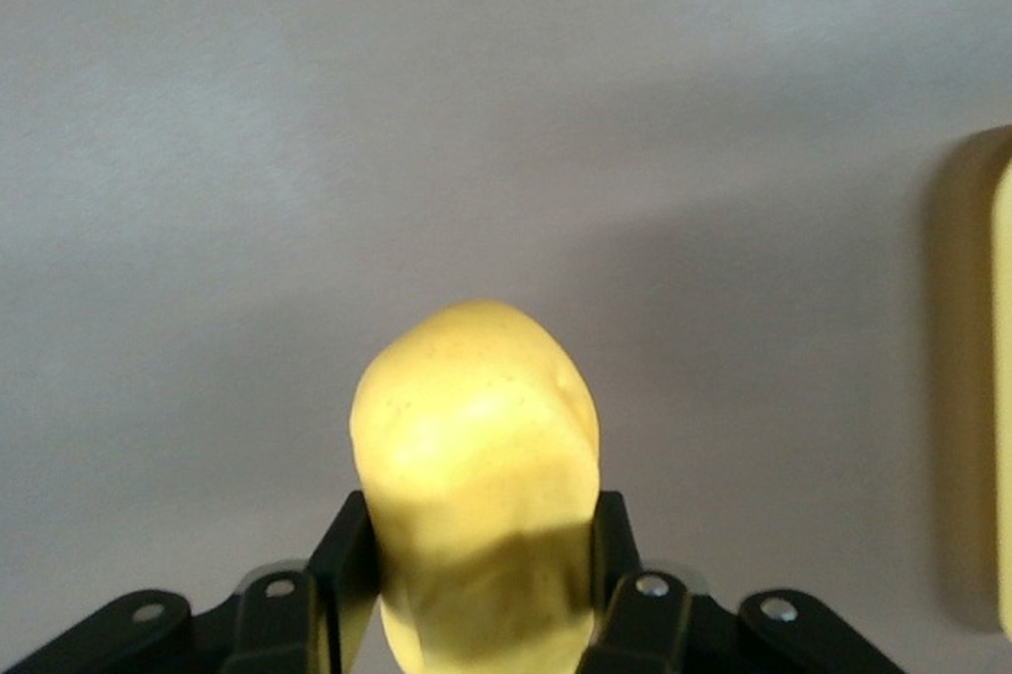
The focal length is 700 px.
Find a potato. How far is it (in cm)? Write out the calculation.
Pixel: (478, 494)
Opposite edges: (374, 531), (598, 490)
Size in the image = sqrt((598 - 374)**2 + (531 - 490)**2) = 228 px
Physical size ~ 4.6 cm
Distance = focal length * physical size / size in the image = 700 * 4.6 / 228 = 14.1 cm
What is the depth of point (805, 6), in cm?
28.5
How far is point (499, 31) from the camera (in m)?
0.285
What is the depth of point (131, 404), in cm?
31.8
